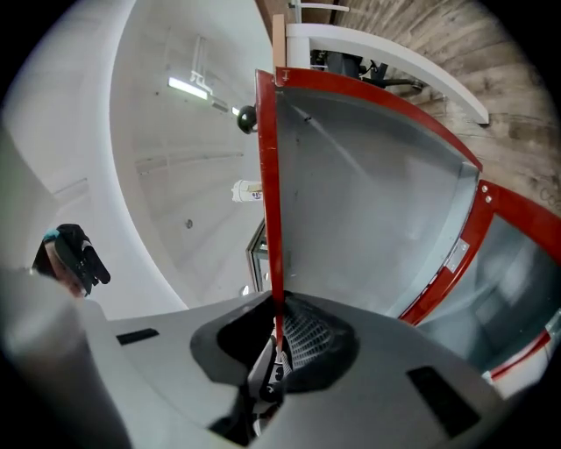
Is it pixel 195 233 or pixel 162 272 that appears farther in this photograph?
pixel 195 233

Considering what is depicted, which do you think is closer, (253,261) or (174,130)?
(253,261)

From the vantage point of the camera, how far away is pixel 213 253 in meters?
4.270

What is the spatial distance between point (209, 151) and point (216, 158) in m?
0.411

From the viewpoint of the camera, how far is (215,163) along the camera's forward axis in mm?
3882

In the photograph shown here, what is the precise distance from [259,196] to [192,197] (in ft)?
11.763

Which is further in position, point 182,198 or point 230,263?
point 230,263

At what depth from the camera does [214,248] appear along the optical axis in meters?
4.307

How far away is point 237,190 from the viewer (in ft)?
1.631

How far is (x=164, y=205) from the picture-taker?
2360mm

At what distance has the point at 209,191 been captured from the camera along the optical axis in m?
3.845

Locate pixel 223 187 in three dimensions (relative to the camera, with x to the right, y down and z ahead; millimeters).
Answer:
(-2061, -1442, 4569)

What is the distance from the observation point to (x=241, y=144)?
5.338 m

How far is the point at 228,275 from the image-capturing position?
5.066 metres

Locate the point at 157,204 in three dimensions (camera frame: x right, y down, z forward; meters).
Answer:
(-2.573, -0.453, 2.178)

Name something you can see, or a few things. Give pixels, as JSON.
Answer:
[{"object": "fire extinguisher box", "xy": [516, 220]}]

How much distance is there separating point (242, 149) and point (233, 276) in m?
5.741

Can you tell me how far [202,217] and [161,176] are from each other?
1.688m
